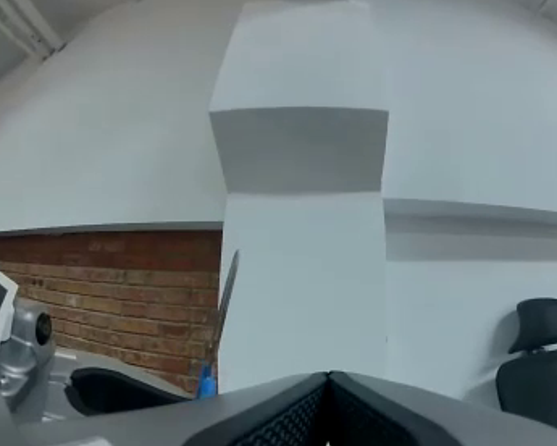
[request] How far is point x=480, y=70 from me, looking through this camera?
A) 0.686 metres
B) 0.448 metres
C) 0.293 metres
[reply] A)
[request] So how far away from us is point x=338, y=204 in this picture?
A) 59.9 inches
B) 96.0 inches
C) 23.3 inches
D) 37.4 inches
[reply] C)
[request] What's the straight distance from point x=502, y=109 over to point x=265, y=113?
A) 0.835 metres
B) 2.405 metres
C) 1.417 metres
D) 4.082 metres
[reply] A)
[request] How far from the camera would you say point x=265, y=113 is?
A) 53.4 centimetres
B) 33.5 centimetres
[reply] A)
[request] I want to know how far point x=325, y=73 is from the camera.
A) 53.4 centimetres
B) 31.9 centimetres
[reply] A)
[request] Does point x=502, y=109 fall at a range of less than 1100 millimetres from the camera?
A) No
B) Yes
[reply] B)
